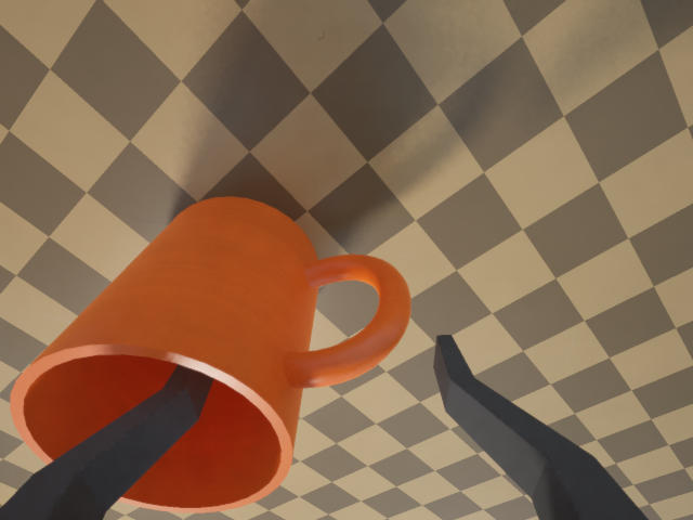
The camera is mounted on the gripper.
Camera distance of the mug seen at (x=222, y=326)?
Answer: 3.6 in
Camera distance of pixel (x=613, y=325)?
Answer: 7.1 in
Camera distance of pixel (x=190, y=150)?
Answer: 5.6 in
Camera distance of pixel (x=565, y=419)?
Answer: 8.6 in
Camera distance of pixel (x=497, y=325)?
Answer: 7.2 in
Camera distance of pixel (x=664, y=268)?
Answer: 6.5 in
